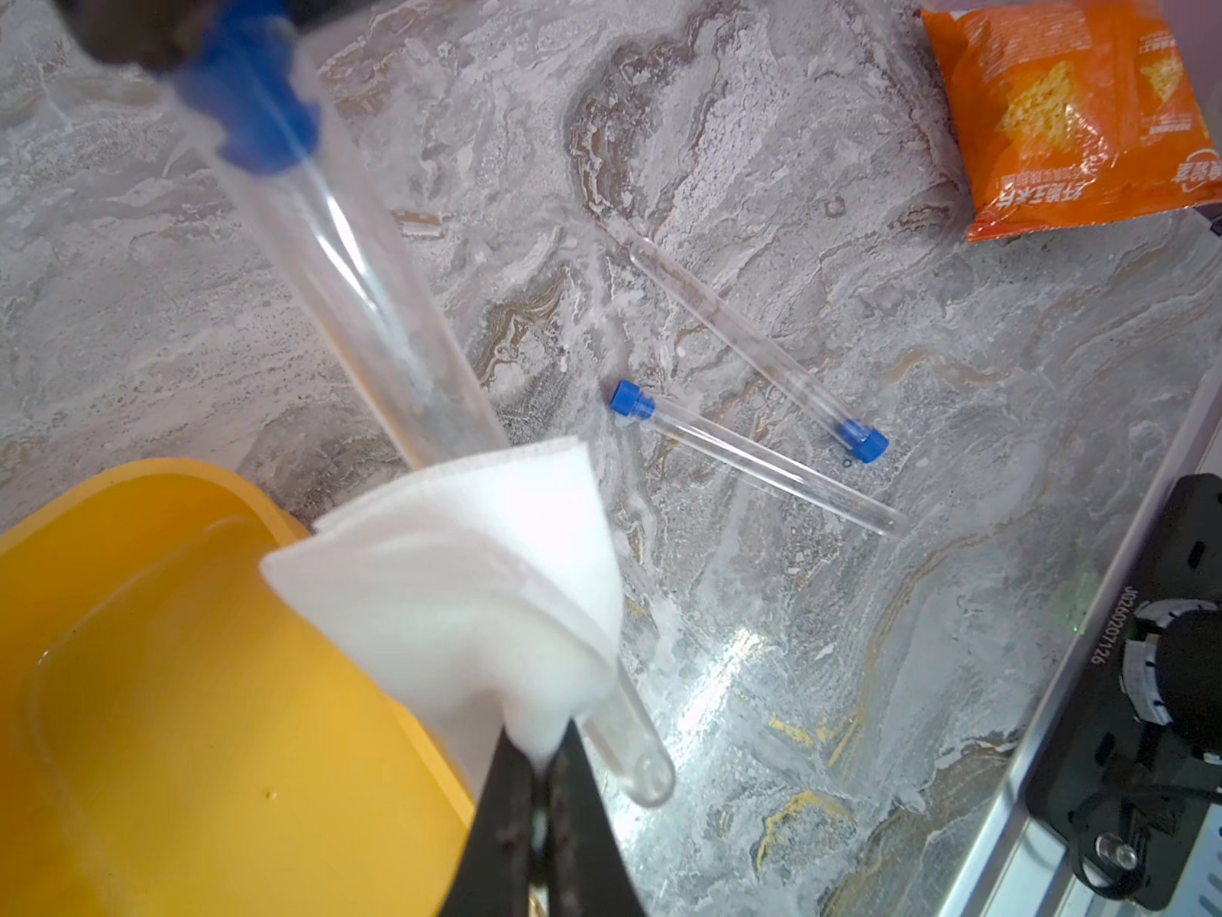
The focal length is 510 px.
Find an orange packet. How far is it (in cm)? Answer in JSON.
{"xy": [1078, 119], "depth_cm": 25.9}
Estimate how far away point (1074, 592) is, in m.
0.268
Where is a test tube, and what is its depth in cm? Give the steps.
Position in the image: (676, 422)
Edge pixels: (614, 393), (904, 531)
Apparent size = sqrt((904 - 614)^2 + (531 - 393)^2) = 321 px
True size: about 16.3 cm
Distance from the camera = focal length * true size / apparent size = 510 * 16.3 / 321 = 25.9 cm
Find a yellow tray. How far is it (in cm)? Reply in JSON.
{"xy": [95, 737], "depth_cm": 21.7}
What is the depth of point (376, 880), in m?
0.219
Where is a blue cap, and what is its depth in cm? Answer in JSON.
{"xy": [635, 406], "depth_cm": 25.1}
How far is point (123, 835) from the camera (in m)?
0.212
